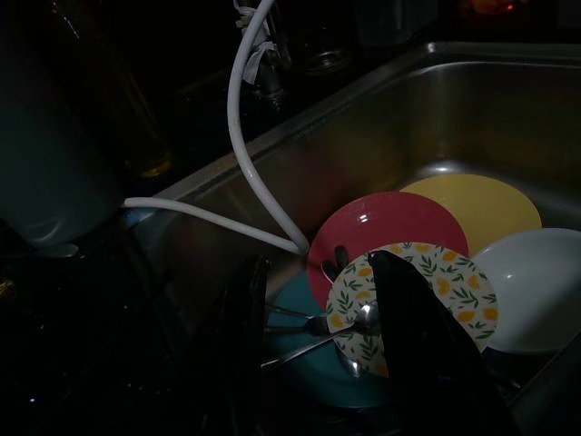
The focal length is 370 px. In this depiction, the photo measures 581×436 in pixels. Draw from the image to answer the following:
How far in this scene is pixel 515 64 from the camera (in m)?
0.475

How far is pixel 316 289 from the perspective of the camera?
0.515m

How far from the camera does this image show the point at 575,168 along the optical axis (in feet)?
1.572

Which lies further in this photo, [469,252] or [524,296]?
[469,252]

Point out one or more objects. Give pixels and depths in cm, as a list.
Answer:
- teal plate (304, 359): 44.3 cm
- yellow plate (477, 201): 55.3 cm
- white plate (535, 286): 41.1 cm
- floral plate (463, 298): 41.7 cm

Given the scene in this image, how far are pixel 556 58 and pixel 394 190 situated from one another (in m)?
0.270

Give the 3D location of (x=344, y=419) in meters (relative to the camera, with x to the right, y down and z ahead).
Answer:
(0.058, 0.212, 0.382)

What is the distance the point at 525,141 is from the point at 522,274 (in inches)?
8.12

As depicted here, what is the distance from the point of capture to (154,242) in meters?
0.389

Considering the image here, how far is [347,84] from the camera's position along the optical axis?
0.531 metres

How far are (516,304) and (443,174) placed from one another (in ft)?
0.857

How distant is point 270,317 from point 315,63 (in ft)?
1.233

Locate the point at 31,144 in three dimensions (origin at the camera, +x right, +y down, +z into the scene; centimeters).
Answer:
(-22.4, -6.2, 32.3)

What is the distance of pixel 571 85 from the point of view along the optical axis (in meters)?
0.436

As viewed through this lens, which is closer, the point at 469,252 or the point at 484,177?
the point at 469,252

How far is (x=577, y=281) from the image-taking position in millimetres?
385

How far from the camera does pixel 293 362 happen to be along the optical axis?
441 millimetres

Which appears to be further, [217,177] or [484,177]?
[484,177]
